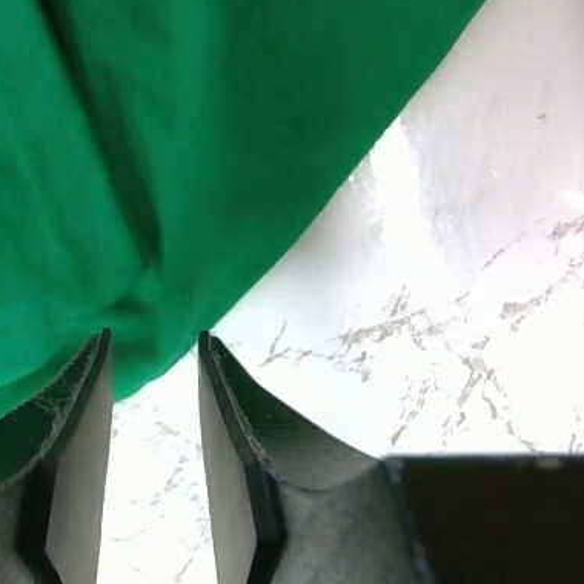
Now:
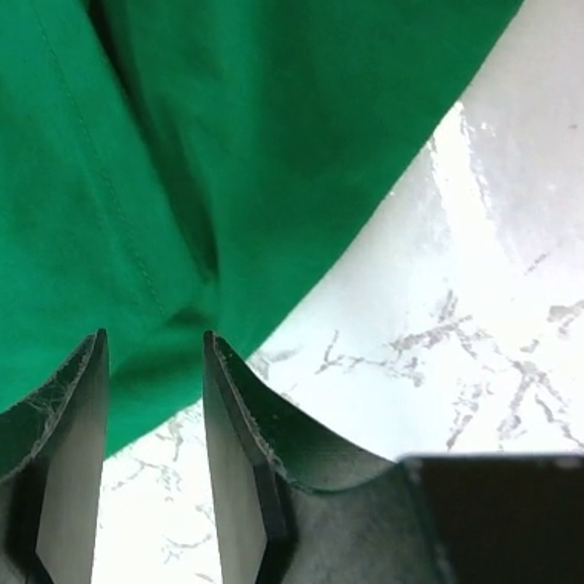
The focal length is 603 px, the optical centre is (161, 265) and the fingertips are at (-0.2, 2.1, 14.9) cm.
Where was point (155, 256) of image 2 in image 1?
[92, 238]
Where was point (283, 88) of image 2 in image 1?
[240, 56]
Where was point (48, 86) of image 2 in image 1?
out of view
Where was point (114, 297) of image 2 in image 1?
[44, 283]
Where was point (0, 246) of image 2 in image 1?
out of view
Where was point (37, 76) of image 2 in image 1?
out of view
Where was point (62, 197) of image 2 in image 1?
out of view
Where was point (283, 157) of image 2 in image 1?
[237, 134]
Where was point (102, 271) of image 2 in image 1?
[30, 254]
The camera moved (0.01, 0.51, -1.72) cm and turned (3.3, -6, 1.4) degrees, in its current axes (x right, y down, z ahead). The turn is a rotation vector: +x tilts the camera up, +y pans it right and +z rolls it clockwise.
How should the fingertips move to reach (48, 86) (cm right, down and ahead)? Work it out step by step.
Match in image 1: out of view, so can't triangulate
Depth by eye ≈ 18.1 cm
Right of the camera = (x - centre x) × depth / focal length = (48 - 161) × 18.1 / 603 = -3.4 cm
Down from the camera = (y - centre y) × depth / focal length = (86 - 265) × 18.1 / 603 = -5.4 cm
Offset = (right, down, depth) - fingertips = (-3.4, -5.4, 18.1) - (-0.2, 2.1, 14.9) = (-3.2, -7.5, 3.2) cm
Is that point where the fingertips would close? no
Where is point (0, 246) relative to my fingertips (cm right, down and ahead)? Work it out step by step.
Match in image 1: out of view, so can't triangulate
Depth by eye ≈ 19.9 cm
Right of the camera = (x - centre x) × depth / focal length = (0 - 161) × 19.9 / 603 = -5.3 cm
Down from the camera = (y - centre y) × depth / focal length = (246 - 265) × 19.9 / 603 = -0.6 cm
Offset = (right, down, depth) - fingertips = (-5.3, -0.6, 19.9) - (-0.2, 2.1, 14.9) = (-5.1, -2.7, 5.0) cm
Is that point where the fingertips would close? no
